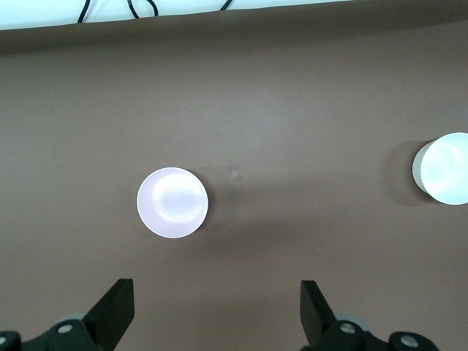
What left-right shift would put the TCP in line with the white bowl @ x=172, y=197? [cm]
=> 10.4 left
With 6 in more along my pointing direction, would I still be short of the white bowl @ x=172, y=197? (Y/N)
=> Y.
